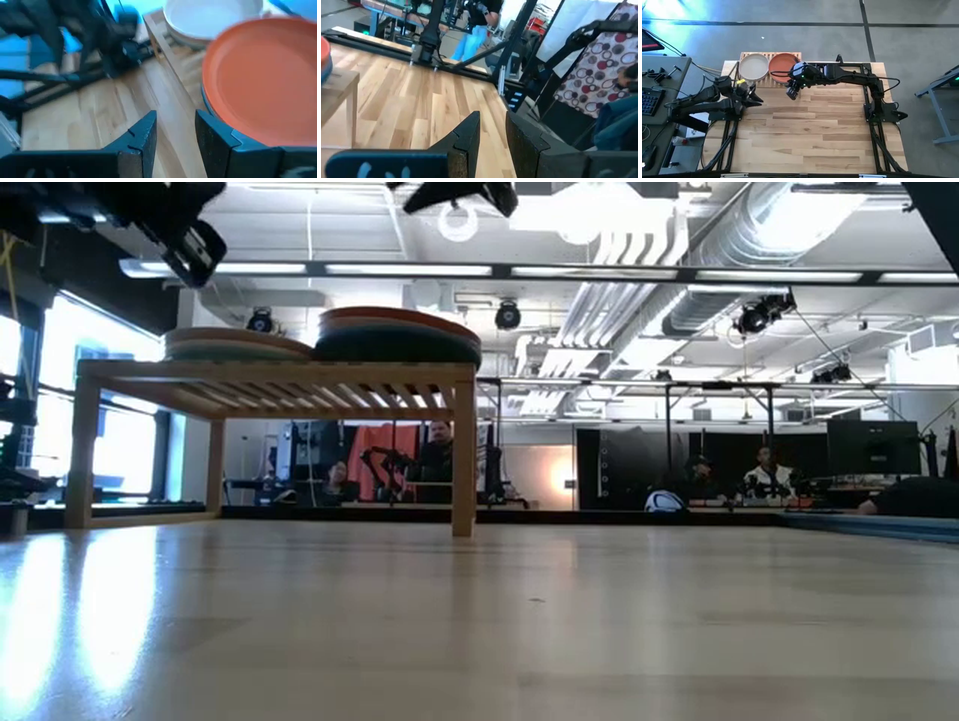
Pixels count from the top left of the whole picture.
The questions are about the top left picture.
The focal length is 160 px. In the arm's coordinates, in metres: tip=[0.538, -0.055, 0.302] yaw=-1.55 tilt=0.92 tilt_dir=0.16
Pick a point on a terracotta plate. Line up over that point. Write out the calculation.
Terracotta plate: pixel (262, 78)
Where the gripper would land: (191, 166)
Gap right in the image ~ 0.112 m
Gap up in the image ~ 0.088 m
Image right, in the arm's axes = (cos(yaw), sin(yaw)) = (cos(-1.55), sin(-1.55)) = (0.021, -1.000)
Image up, in the arm's axes = (-sin(yaw), cos(yaw)) = (1.000, 0.021)
Move = gap right * image right + gap up * image up = 0.112 * (0.021, -1.000) + 0.088 * (1.000, 0.021) = (0.090, -0.110) m
Goal = tip + move = (0.538, -0.055) + (0.090, -0.110) = (0.628, -0.165) m
Distance to move = sqrt(0.090**2 + (-0.110)**2) = 0.142 m
Already lined up (within 0.02 m)? 0.142 >= 0.02, so no
